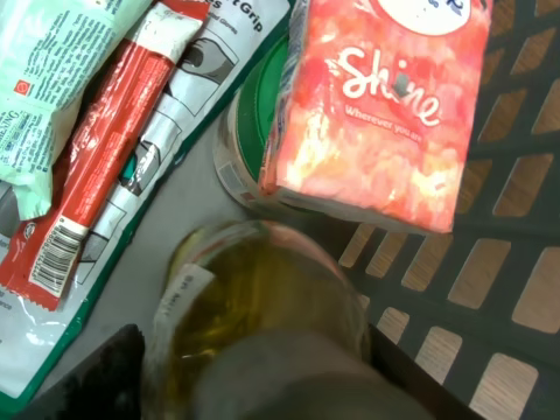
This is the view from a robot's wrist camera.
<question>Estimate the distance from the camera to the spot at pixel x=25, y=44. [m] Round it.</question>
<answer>0.14 m.</answer>
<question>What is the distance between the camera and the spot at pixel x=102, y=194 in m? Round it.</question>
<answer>0.16 m.</answer>
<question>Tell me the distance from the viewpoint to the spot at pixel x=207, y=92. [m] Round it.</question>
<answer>0.18 m.</answer>
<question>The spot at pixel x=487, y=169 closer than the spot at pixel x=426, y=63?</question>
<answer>No.</answer>
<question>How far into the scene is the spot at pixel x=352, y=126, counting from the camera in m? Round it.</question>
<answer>0.10 m.</answer>
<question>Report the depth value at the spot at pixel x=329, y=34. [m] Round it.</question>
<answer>0.10 m.</answer>
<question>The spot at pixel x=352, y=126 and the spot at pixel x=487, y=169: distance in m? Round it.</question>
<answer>0.09 m.</answer>
